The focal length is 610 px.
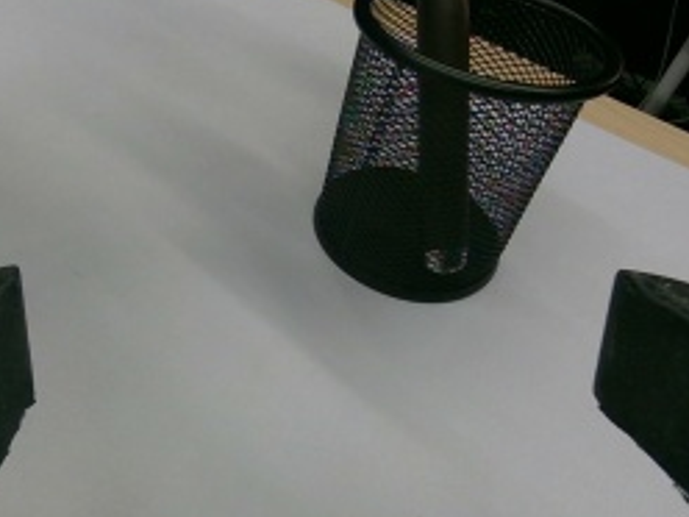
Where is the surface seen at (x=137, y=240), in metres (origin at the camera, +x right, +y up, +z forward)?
(-0.085, 0.007, 0.239)

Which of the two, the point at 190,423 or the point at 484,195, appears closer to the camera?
the point at 190,423

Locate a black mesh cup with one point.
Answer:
(393, 129)

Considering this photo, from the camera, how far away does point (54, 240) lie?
0.23 meters

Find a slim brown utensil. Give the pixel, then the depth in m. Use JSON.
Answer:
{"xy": [440, 98], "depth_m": 0.189}

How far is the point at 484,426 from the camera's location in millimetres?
215

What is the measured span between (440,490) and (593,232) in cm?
16.7

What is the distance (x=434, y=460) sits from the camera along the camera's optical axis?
201 millimetres

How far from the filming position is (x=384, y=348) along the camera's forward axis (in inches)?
9.01

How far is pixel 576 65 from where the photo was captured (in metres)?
0.22

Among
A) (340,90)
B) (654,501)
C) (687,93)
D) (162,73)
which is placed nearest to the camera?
(654,501)

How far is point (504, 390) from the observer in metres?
0.23

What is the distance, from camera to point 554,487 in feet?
0.67

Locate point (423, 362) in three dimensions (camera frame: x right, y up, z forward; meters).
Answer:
(0.028, -0.038, 0.228)

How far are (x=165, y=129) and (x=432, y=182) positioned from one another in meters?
0.15

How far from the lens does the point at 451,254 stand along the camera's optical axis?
237mm

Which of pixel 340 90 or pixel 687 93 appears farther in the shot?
pixel 687 93

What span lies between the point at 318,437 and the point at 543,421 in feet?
0.27

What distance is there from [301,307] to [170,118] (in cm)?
13.7
